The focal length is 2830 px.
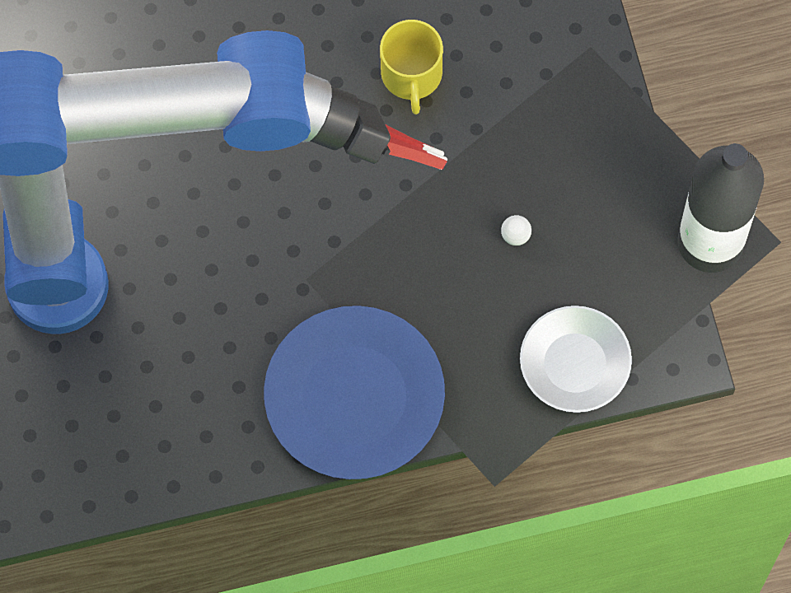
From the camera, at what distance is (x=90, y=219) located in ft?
12.36

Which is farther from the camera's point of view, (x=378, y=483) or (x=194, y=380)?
(x=378, y=483)

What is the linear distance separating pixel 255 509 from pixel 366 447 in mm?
943

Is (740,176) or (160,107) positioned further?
(740,176)

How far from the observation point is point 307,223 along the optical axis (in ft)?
12.34

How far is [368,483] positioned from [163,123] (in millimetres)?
1454

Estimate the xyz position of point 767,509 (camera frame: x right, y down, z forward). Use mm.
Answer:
(451, 258, 3434)

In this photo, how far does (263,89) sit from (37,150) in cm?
29.0

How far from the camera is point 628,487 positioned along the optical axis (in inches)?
180.07

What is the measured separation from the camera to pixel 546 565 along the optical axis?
3.43 m

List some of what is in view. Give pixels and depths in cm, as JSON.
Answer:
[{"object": "bottle", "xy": [720, 207], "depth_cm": 351.3}]

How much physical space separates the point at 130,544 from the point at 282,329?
3.117ft

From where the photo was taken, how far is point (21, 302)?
3.62 m

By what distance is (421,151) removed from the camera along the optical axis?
339.7 centimetres

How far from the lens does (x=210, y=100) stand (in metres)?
3.25

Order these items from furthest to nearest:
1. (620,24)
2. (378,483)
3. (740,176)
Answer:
(378,483)
(620,24)
(740,176)

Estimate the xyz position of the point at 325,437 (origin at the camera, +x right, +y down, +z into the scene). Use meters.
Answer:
(-0.090, 0.183, 3.663)

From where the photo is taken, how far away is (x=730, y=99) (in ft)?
15.72
